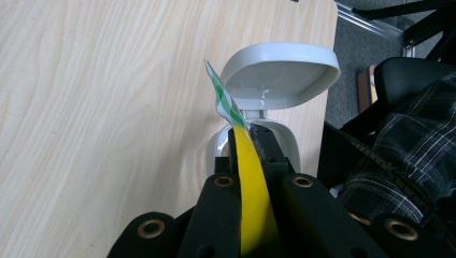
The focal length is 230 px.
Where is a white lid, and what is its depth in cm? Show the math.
Location: (275, 74)
Edges: (221, 76), (339, 76)
Size in pixels = 339 - 221 = 118 px
Actual size ≈ 7.5 cm
Depth = focal length * actual size / size in pixels = 230 * 7.5 / 118 = 14.6 cm
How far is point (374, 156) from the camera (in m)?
0.263
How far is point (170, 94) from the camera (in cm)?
28.9
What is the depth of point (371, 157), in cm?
26.7
